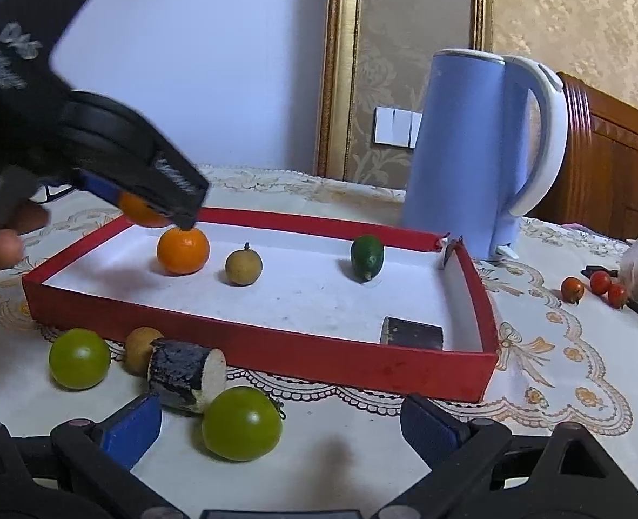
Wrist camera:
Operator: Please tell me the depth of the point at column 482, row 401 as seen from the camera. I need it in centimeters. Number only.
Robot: 21.7
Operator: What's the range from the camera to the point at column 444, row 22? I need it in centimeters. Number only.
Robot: 85.0
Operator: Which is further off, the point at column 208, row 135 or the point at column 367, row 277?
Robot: point at column 208, row 135
